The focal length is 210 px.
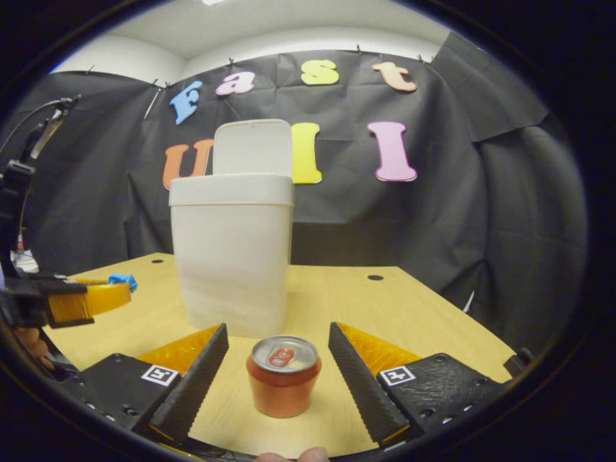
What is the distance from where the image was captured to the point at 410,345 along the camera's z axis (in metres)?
0.28

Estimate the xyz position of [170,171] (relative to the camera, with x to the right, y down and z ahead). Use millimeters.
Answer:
(-712, -375, 859)

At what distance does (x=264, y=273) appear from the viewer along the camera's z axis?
303mm

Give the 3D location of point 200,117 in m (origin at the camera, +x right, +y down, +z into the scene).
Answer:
(-0.555, -0.717, 0.839)

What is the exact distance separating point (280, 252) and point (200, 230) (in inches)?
5.09

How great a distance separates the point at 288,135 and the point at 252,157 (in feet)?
0.35

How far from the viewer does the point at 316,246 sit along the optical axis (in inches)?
31.58

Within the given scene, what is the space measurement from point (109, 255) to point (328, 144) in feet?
4.42

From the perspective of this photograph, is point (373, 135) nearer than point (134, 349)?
No

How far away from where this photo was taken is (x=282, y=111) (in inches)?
31.10

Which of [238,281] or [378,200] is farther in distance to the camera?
[378,200]

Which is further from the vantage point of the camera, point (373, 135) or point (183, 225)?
point (373, 135)

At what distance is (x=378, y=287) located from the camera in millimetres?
569

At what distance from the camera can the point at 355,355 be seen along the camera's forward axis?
0.312 ft

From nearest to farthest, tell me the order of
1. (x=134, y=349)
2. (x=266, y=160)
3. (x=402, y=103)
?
(x=134, y=349) → (x=266, y=160) → (x=402, y=103)

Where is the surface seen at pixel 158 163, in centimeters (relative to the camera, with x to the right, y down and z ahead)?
(-82.2, -44.7, 86.3)

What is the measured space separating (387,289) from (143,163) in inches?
55.82

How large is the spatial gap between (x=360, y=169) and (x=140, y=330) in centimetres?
88.2

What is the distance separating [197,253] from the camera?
0.28 meters

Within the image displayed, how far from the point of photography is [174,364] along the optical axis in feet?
0.23

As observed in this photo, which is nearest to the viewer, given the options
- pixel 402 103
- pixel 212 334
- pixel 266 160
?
pixel 212 334

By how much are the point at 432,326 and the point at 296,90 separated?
113.7 centimetres

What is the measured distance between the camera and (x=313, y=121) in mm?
775
